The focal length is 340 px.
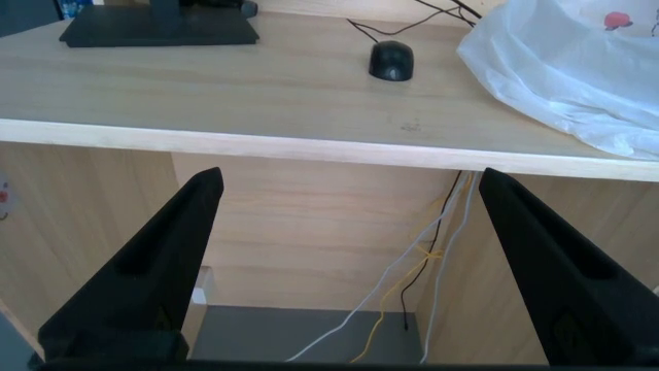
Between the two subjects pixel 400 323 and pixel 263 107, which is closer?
pixel 263 107

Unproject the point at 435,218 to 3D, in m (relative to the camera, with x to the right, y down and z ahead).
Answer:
(0.303, 0.071, 0.920)

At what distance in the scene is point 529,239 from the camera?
98 millimetres

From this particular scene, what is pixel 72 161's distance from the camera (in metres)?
0.496

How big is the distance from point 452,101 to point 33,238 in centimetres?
54.6

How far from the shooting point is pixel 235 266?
1.069 meters

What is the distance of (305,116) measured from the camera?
26.7 centimetres

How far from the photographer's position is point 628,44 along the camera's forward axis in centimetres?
23.9

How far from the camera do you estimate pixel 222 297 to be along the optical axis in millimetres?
1178

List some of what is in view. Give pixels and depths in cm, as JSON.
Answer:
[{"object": "shopping bag", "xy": [577, 71], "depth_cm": 27.1}]

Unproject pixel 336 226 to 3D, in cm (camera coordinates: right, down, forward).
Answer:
(3.0, 9.4, 96.0)

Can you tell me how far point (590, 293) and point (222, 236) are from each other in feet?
3.243

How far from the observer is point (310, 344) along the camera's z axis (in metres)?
1.097

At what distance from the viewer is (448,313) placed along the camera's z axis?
93.7 centimetres

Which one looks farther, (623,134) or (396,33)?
(396,33)

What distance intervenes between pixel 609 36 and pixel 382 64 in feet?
0.648

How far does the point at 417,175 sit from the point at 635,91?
0.601 metres

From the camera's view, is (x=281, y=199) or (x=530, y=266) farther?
(x=281, y=199)
